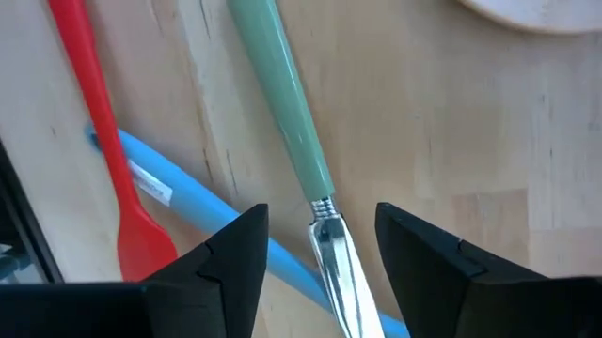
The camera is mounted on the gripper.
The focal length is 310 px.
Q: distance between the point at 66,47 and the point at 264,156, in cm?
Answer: 10.5 cm
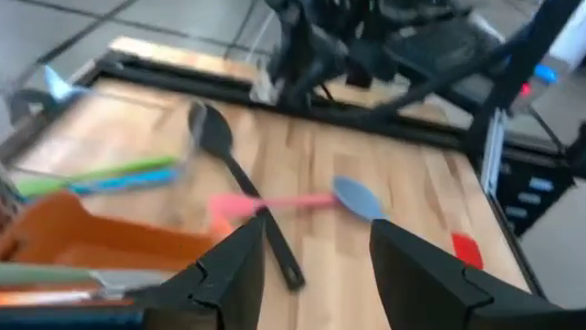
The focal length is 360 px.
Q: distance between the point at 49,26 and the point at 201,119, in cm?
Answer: 265.9 cm
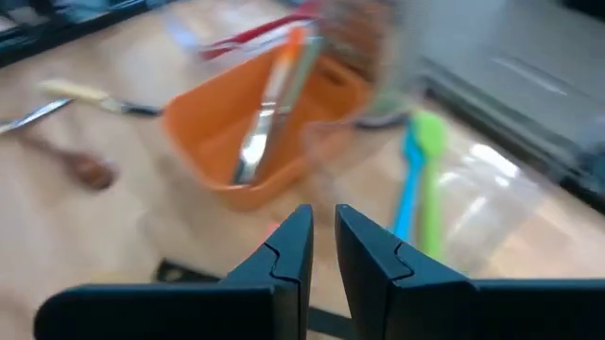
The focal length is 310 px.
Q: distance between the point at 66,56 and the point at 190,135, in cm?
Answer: 33.5 cm
